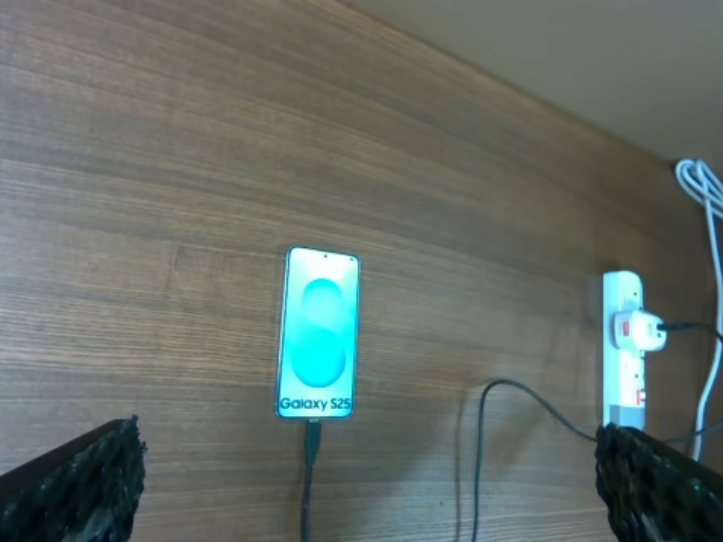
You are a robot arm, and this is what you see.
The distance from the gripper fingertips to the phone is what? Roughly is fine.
343 mm
